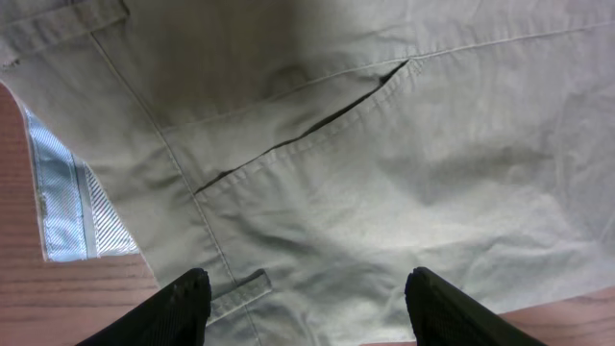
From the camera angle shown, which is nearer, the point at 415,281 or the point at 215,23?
the point at 415,281

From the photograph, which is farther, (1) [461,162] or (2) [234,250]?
(1) [461,162]

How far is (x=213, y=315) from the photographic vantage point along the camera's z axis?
195mm

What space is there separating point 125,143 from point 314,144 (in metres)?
0.107

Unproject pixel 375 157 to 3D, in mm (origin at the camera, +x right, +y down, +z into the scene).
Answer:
(43, -11, 207)

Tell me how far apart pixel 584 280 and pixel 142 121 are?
1.250ft

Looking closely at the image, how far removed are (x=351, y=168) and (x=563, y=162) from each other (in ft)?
0.600

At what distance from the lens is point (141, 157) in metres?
0.172

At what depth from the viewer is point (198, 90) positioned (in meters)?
0.176

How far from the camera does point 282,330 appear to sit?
210 mm

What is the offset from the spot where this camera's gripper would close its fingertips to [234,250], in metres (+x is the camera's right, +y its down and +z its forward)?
(-0.045, 0.014, 0.098)

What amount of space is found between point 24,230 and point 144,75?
0.105 m

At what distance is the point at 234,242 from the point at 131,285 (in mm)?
65

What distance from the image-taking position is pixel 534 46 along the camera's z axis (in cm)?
23.1

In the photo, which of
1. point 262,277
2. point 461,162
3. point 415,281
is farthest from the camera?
point 461,162

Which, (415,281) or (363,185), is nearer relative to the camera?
(415,281)

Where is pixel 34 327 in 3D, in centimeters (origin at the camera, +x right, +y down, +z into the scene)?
(-15.4, 8.6, 17.3)

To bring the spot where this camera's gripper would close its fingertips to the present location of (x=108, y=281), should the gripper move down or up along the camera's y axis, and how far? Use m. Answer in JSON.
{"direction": "down", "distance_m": 0.029}

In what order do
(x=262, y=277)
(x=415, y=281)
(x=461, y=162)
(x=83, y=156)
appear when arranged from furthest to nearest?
(x=461, y=162) > (x=262, y=277) > (x=83, y=156) > (x=415, y=281)

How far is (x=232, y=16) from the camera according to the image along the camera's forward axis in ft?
0.573

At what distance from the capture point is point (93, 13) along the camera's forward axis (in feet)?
0.517

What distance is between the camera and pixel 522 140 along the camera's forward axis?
236mm

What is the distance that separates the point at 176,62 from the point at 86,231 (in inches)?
4.19

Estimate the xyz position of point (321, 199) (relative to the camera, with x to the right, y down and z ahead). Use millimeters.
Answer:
(7, 17, 202)

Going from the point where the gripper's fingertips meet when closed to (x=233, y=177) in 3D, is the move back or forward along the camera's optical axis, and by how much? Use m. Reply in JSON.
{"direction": "forward", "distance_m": 0.090}

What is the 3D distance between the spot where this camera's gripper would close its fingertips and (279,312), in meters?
0.128

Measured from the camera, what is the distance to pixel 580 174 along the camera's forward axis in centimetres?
25.4
